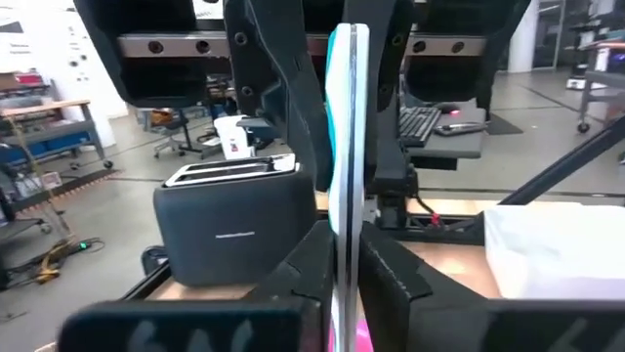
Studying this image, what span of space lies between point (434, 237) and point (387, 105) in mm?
461

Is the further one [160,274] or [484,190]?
[484,190]

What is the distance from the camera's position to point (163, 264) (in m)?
0.563

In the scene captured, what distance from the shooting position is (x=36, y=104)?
341.3cm

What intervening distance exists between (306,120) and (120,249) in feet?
8.581

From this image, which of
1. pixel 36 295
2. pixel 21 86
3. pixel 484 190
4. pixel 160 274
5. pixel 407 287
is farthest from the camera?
pixel 21 86

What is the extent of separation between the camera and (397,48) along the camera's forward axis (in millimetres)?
137

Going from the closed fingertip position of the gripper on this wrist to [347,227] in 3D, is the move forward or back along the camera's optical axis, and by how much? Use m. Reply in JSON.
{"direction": "back", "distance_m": 0.018}

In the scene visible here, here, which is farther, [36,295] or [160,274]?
[36,295]

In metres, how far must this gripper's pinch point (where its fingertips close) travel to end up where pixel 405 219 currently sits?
0.511

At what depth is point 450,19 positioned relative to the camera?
153 millimetres

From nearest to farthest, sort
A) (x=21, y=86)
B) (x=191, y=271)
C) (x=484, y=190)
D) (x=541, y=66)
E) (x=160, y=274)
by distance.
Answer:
(x=191, y=271) < (x=160, y=274) < (x=484, y=190) < (x=21, y=86) < (x=541, y=66)

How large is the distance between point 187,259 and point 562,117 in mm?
4820

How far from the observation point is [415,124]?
106.9 centimetres

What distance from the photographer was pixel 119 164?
4.275 metres

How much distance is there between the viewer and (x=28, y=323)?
1677mm

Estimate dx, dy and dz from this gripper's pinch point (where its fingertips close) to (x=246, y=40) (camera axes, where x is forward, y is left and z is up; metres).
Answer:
(0.018, 0.038, 0.075)

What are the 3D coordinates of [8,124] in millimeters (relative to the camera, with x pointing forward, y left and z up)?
(2685, 2630, 466)

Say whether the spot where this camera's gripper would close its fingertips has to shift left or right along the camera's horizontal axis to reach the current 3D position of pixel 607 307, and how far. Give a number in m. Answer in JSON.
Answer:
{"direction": "right", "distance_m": 0.023}

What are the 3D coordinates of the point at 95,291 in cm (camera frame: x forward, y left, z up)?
(183.8, 129.3, -66.1)

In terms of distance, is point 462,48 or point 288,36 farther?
point 462,48

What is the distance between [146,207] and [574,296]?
124.96 inches

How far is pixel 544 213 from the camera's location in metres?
0.488

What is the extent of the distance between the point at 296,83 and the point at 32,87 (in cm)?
490.6

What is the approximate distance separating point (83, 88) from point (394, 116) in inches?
196.02

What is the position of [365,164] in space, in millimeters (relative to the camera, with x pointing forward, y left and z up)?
(101, -16, 5)

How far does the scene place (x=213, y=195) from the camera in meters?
0.450
